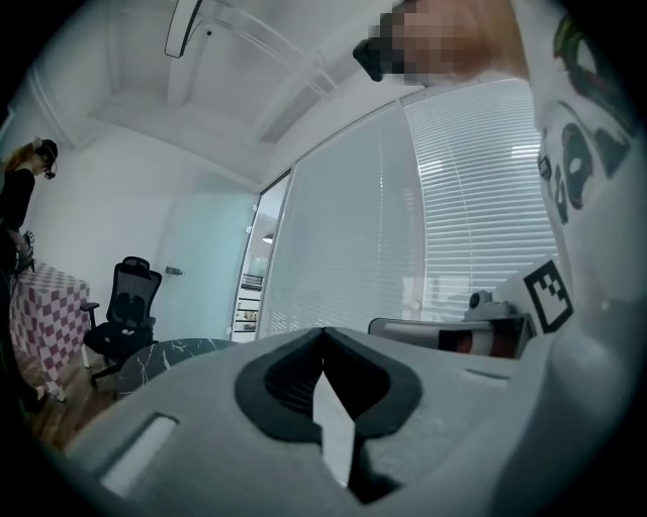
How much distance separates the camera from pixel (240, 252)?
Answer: Approximately 1956 millimeters
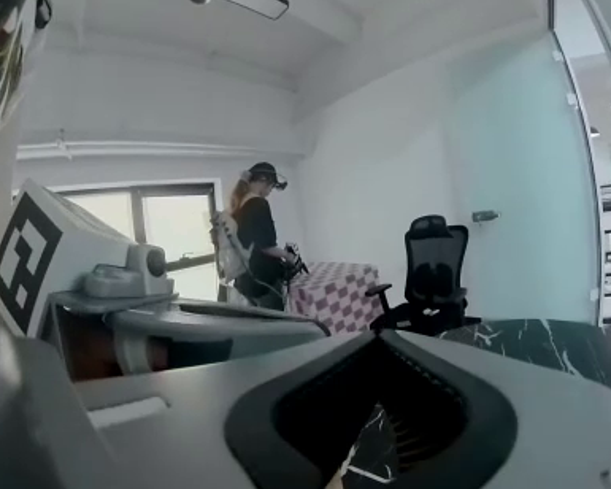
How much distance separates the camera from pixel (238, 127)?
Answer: Approximately 2596 millimeters
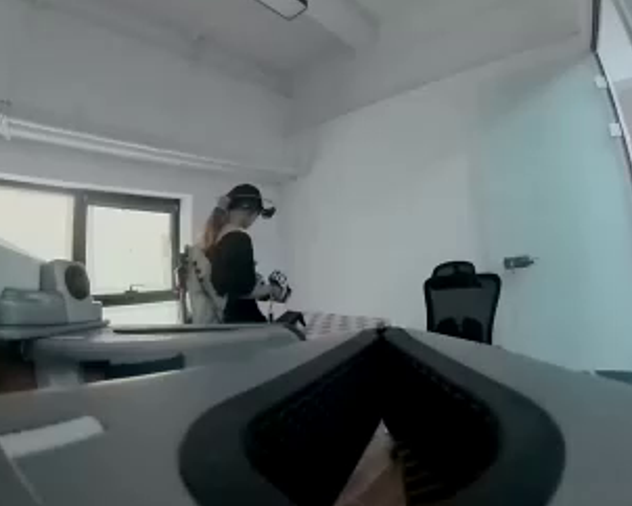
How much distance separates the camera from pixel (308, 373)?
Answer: Approximately 89 millimeters
